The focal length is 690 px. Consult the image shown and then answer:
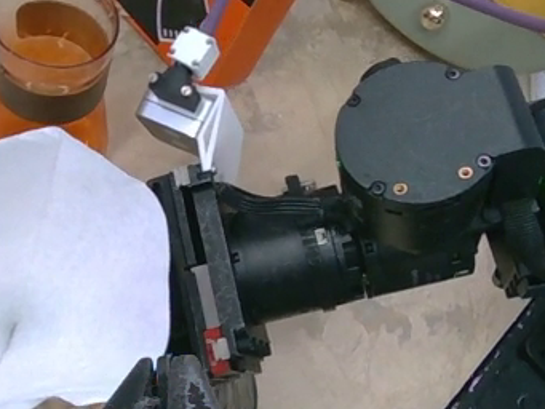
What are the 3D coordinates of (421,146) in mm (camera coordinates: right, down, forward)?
(50, -19, 243)

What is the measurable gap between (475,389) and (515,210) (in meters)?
0.263

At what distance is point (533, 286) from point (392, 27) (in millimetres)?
401

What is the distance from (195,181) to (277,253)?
4.8cm

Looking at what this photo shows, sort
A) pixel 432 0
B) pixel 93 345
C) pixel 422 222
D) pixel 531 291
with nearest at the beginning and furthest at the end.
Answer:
pixel 93 345
pixel 422 222
pixel 531 291
pixel 432 0

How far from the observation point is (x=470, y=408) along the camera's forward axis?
19.41 inches

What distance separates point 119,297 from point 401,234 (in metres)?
0.109

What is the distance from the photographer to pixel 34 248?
0.226 metres

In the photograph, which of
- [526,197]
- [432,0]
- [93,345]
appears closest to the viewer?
[93,345]

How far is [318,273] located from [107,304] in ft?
0.374

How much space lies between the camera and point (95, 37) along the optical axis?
39.8cm

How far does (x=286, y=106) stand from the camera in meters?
0.568

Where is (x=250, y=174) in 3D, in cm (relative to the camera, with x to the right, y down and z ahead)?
(-1.8, -2.2, 52.4)

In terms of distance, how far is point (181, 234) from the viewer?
317 mm

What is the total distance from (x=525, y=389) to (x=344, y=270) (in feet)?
0.919

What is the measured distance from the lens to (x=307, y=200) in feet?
1.035

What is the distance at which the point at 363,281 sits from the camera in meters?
0.314

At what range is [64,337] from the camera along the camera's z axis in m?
0.214

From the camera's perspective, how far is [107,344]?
8.39 inches

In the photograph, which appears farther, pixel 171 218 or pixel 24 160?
pixel 171 218

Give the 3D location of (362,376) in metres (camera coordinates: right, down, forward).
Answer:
(0.061, 0.120, 0.479)

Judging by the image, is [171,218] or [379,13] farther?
[379,13]
